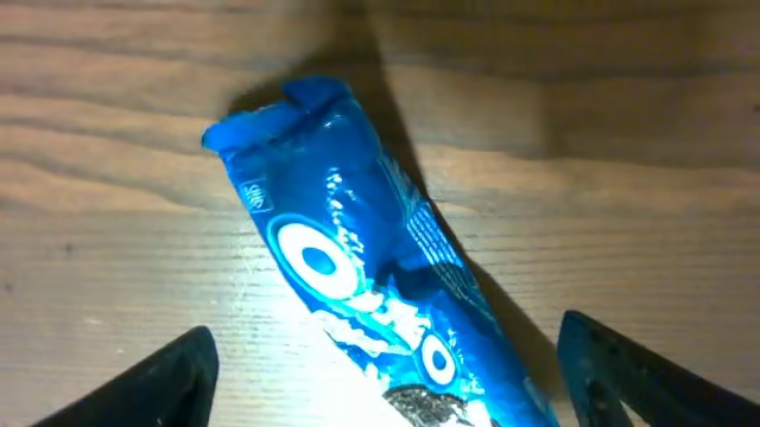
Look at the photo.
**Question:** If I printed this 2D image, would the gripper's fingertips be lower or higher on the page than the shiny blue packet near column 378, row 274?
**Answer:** lower

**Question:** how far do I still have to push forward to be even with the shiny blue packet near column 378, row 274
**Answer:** 2.3 cm

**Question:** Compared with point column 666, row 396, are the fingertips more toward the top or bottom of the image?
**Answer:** top

